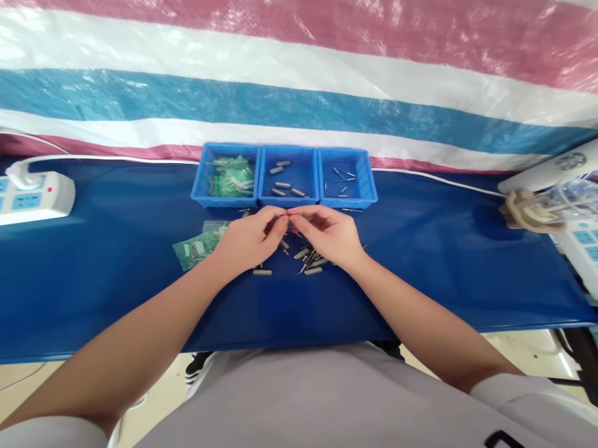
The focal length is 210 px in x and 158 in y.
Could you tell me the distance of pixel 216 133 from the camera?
0.36 meters

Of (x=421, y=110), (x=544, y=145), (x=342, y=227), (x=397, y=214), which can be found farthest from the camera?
(x=397, y=214)

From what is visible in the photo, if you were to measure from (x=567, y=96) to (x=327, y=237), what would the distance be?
15.85 inches

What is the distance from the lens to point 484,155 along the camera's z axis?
0.39 metres

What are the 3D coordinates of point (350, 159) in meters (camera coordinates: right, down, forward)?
(0.106, -0.174, 0.425)

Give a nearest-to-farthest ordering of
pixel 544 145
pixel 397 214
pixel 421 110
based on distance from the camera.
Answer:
pixel 421 110 → pixel 544 145 → pixel 397 214

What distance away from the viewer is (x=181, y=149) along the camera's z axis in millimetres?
395

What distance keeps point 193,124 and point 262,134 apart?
0.11 meters

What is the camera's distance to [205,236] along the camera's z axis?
0.35 metres

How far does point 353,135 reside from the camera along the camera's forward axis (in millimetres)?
377

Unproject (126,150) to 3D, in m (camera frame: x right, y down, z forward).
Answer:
(-0.293, -0.168, 0.381)

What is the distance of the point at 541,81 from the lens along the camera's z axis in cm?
25.4

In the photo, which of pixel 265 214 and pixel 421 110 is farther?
pixel 421 110

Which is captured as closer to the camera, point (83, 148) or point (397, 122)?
point (397, 122)

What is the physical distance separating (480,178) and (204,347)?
2.228ft

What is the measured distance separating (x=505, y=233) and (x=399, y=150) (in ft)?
1.15

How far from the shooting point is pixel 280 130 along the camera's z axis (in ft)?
1.19

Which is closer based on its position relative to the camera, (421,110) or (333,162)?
(421,110)

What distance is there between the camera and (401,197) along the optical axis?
2.041ft

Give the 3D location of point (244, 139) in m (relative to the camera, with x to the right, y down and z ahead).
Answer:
(-0.092, -0.194, 0.373)

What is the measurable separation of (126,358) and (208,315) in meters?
0.11

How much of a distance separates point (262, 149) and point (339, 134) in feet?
0.46

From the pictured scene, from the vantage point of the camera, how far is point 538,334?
1.06 m
